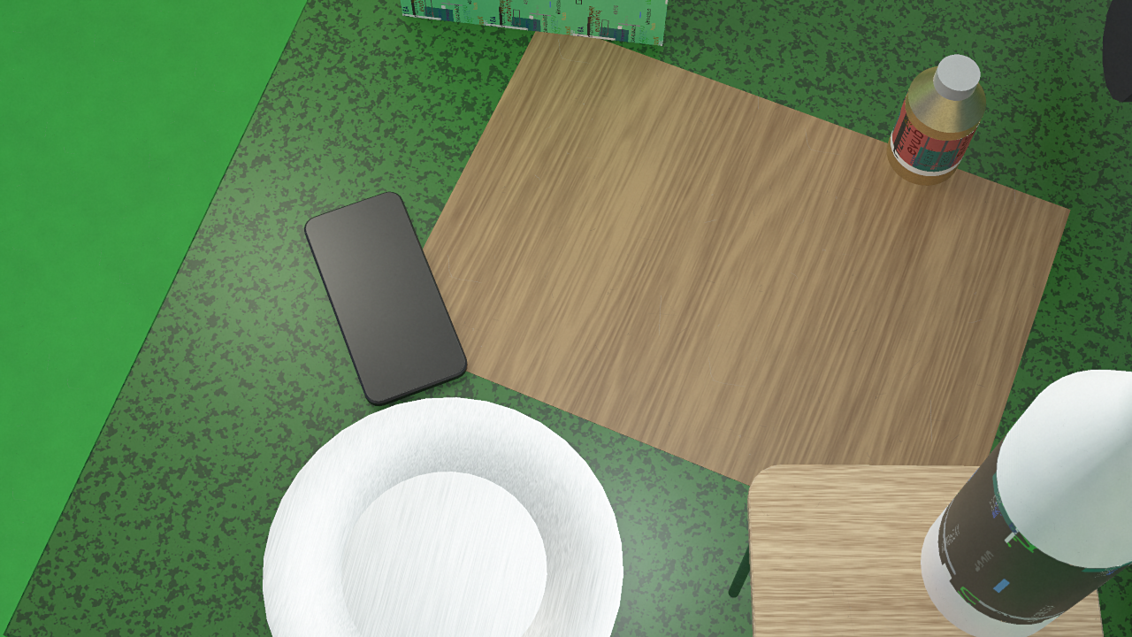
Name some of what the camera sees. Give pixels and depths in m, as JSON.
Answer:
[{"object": "bottle", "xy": [936, 121], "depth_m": 1.084}]

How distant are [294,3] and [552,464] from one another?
4.610 ft

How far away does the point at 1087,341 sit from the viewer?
110.9 centimetres

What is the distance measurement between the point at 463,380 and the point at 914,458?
32.4 centimetres

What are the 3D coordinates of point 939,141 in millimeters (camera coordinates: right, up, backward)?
(270, 128, -1099)

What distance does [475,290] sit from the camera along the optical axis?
1.12 m

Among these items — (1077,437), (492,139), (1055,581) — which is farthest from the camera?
(492,139)

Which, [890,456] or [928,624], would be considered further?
[890,456]

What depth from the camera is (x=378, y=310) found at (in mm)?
1106

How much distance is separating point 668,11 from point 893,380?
0.35 meters

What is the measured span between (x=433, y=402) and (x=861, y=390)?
30.6 cm

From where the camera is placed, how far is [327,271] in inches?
44.04

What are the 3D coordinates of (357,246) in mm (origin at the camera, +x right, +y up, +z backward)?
(-154, 53, -1127)

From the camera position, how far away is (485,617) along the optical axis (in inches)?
40.23

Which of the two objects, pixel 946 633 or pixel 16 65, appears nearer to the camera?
pixel 946 633

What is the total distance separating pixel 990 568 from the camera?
69.8 cm

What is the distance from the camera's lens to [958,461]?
107.1 centimetres

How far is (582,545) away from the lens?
1035 mm
